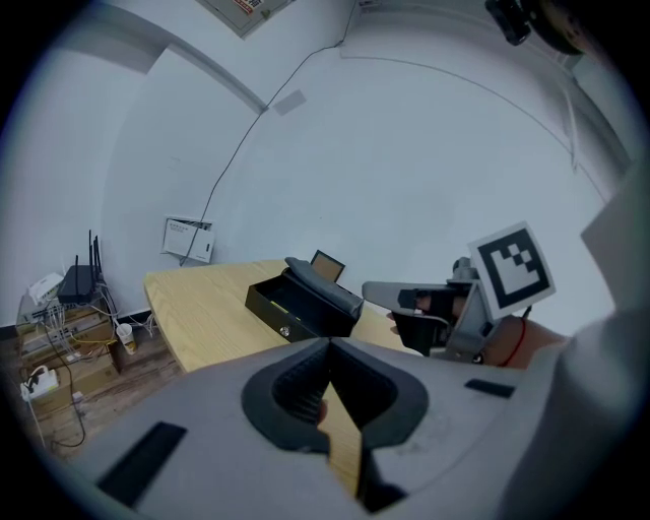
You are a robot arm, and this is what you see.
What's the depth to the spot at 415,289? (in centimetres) It's roughly 13.6 centimetres from the lens.
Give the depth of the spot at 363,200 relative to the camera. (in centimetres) 62.4 centimetres.
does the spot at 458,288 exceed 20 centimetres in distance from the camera no
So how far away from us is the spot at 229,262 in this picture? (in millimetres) 912 millimetres from the camera.
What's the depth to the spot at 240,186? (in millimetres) It's 834 millimetres away.
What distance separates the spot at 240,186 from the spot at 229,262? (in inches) The distance is about 19.5 inches.
